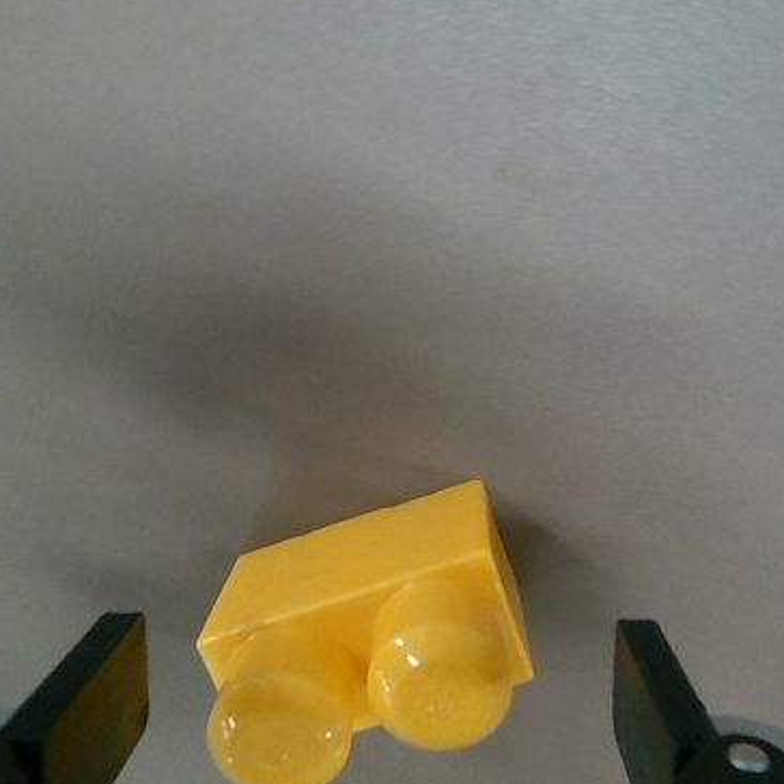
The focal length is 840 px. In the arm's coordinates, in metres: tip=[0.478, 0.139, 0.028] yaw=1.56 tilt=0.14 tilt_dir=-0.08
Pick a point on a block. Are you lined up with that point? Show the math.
Block: at (382, 617)
Spot straight below the gripper: (382, 639)
Offset right in the image ≈ 0.002 m
Offset up in the image ≈ 0.014 m
Image right, in the arm's axes = (cos(yaw), sin(yaw)) = (cos(1.56), sin(1.56)) = (0.011, 1.000)
Image up, in the arm's axes = (-sin(yaw), cos(yaw)) = (-1.000, 0.011)
Move = offset right * image right + offset up * image up = 0.002 * (0.011, 1.000) + 0.014 * (-1.000, 0.011) = (-0.014, 0.002) m
Goal = tip + move = (0.478, 0.139) + (-0.014, 0.002) = (0.464, 0.141) m
Length of the move = sqrt((-0.014)^2 + 0.002^2) = 0.014 m
Lined up (within 0.02 m)? 0.014 < 0.02, so yes
